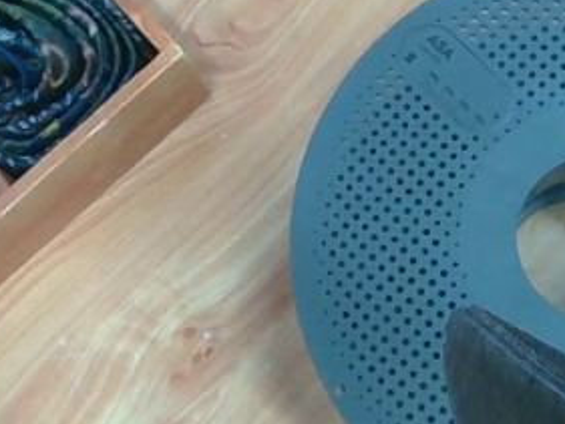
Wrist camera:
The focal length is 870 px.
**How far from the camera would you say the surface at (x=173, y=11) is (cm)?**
39.4

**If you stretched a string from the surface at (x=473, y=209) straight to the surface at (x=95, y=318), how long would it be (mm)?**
169

